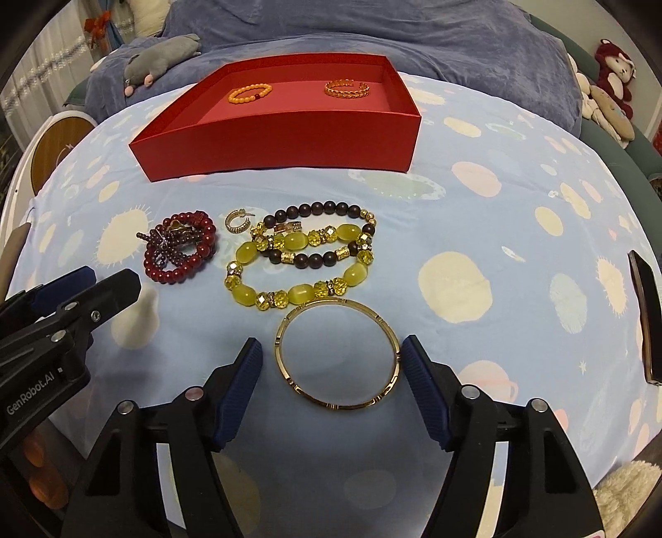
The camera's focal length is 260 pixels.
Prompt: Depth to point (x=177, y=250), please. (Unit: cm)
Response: 14.3

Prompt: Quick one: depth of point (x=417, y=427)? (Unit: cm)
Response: 10.0

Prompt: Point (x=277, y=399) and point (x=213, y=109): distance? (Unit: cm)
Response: 35.1

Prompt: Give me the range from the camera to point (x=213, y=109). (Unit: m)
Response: 0.263

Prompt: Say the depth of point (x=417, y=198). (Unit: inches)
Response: 6.6

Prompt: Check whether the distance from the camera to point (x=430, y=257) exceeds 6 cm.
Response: yes

